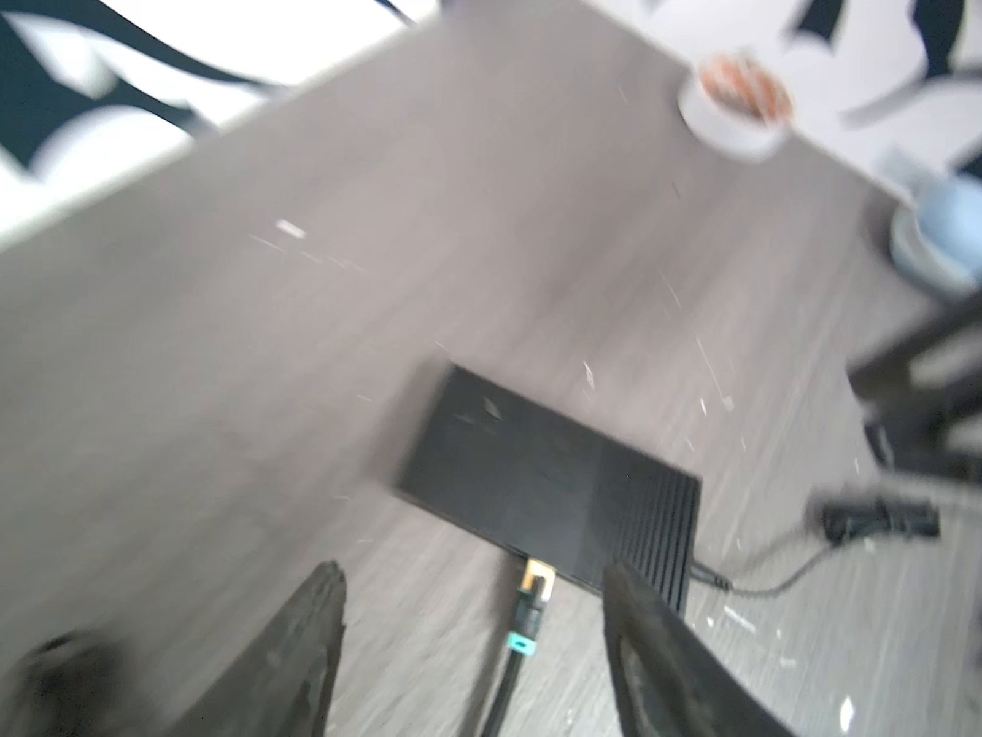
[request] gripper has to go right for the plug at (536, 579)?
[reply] yes
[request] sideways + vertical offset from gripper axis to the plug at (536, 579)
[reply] 3.2 centimeters to the right and 8.2 centimeters down
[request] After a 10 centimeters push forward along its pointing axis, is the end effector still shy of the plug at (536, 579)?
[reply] no
